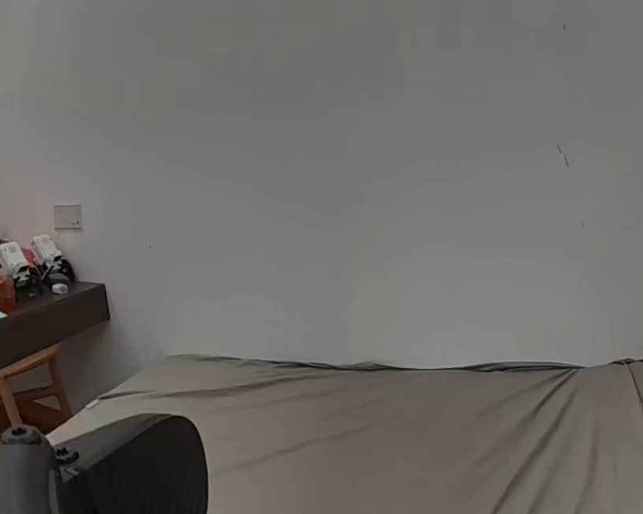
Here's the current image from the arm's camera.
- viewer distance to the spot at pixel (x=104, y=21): 149.4 cm.
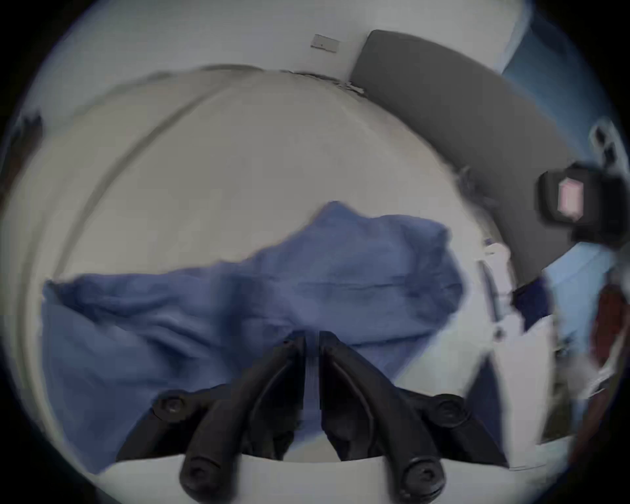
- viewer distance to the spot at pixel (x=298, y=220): 19.3 cm.
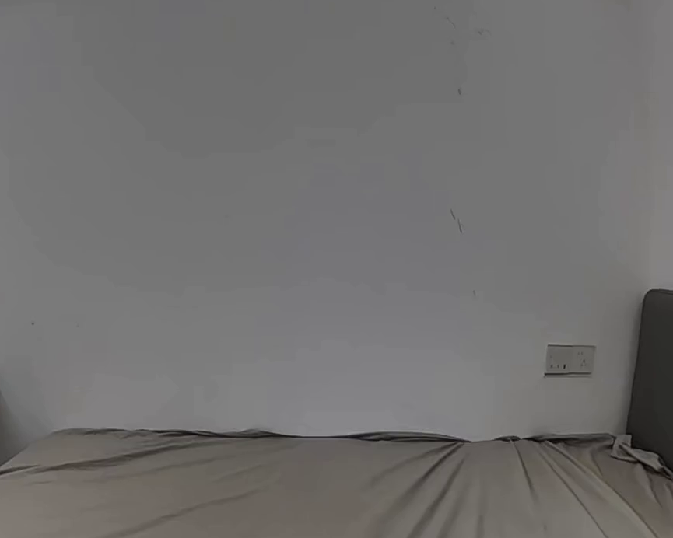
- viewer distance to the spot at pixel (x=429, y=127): 124.4 cm.
